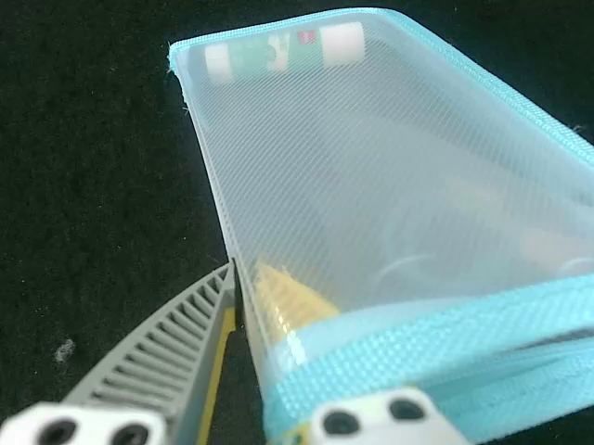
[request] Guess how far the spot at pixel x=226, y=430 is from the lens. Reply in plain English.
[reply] Along the camera's viewing axis, the spot at pixel x=226, y=430 is 0.206 m out.
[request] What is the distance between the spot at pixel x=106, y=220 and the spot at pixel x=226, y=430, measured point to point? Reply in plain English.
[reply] The distance of the spot at pixel x=106, y=220 from the spot at pixel x=226, y=430 is about 0.118 m.
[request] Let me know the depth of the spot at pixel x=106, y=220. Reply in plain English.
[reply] The estimated depth of the spot at pixel x=106, y=220 from the camera is 0.205 m.
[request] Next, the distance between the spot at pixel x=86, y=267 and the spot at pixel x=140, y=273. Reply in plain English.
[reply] The Euclidean distance from the spot at pixel x=86, y=267 to the spot at pixel x=140, y=273 measures 0.025 m.
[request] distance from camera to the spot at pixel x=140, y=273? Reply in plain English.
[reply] The z-distance from the camera to the spot at pixel x=140, y=273 is 0.203 m.
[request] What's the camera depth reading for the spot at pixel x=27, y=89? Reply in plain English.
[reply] The distance from the camera to the spot at pixel x=27, y=89 is 0.209 m.
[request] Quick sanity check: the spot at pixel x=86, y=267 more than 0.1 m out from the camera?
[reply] Yep.
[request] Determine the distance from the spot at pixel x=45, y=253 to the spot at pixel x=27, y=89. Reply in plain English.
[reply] The segment joining the spot at pixel x=45, y=253 and the spot at pixel x=27, y=89 has a length of 0.082 m.
